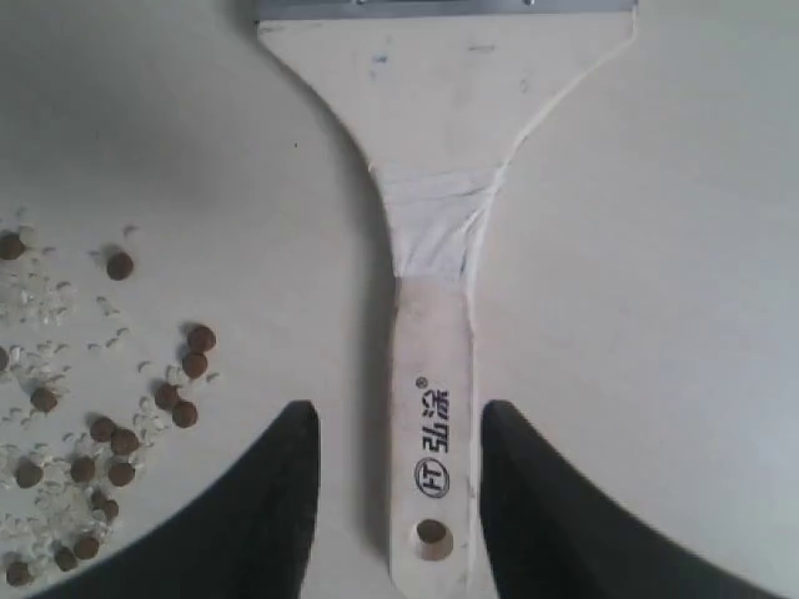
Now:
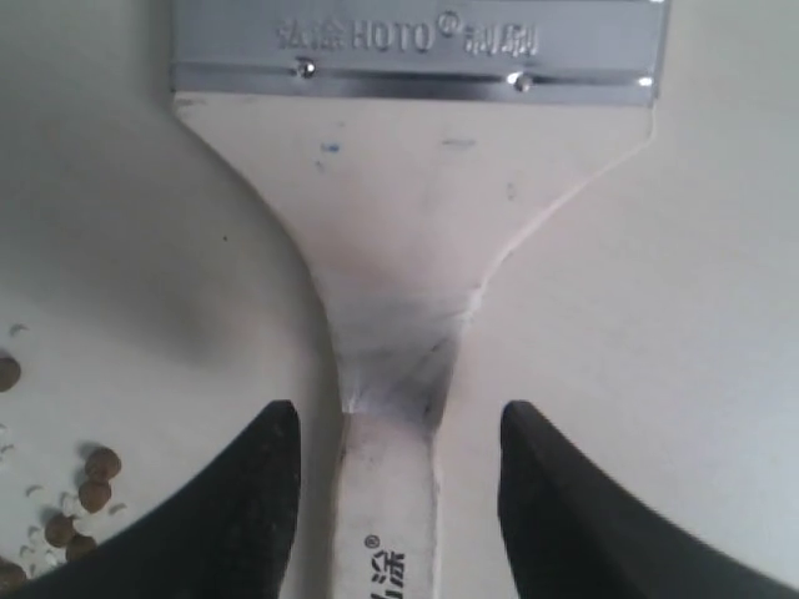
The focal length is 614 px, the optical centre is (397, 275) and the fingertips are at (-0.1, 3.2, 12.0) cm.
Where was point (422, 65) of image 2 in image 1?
out of view
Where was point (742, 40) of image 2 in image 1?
out of view
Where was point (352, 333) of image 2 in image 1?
[401, 210]
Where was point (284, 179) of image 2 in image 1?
[342, 87]
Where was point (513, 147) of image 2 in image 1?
[523, 51]
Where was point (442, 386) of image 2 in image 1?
[474, 249]
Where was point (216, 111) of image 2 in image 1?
[292, 35]
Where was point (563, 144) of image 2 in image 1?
[563, 46]
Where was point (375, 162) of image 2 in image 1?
[413, 70]
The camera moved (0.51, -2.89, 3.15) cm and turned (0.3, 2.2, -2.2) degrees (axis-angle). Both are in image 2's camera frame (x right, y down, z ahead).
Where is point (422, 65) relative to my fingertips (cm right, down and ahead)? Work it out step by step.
Match in image 1: out of view, so can't triangulate
Depth by eye ≈ 12.3 cm
Right of the camera = (x − centre x) × depth / focal length = (422 − 397) × 12.3 / 614 = 0.5 cm
Down from the camera = (y − centre y) × depth / focal length = (65 − 275) × 12.3 / 614 = -4.2 cm
From the fingertips = (right, down, depth) − fingertips = (0.5, -4.2, 12.3) − (-0.1, 3.2, 12.0) = (0.6, -7.4, 0.3) cm
If I closed now, would that point be between the fingertips? no
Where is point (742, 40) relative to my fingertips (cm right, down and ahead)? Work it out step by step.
Match in image 1: out of view, so can't triangulate
Depth by eye ≈ 12.6 cm
Right of the camera = (x − centre x) × depth / focal length = (742 − 397) × 12.6 / 614 = 7.1 cm
Down from the camera = (y − centre y) × depth / focal length = (40 − 275) × 12.6 / 614 = -4.8 cm
From the fingertips = (right, down, depth) − fingertips = (7.1, -4.8, 12.6) − (-0.1, 3.2, 12.0) = (7.2, -8.0, 0.6) cm
If I closed now, would that point be between the fingertips? no
